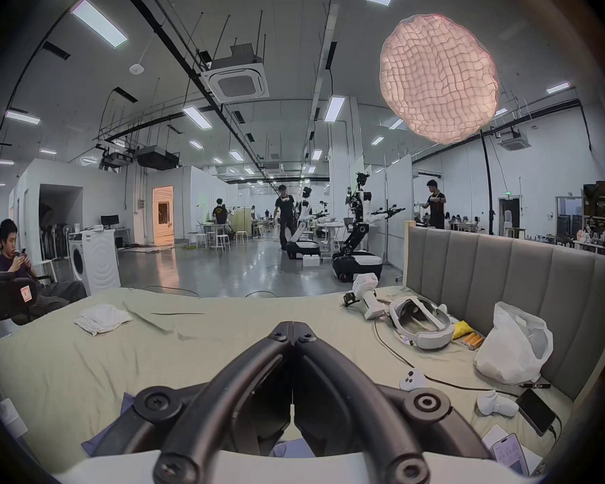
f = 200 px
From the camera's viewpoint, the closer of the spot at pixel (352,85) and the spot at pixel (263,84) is the spot at pixel (263,84).
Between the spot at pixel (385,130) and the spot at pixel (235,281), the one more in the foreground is the spot at pixel (235,281).
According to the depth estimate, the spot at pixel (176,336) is 0.56 meters from the camera.
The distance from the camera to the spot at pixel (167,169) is 5.85 meters.
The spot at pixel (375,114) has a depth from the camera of 5.64 meters.
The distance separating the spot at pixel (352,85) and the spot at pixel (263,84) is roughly 3.24 meters.
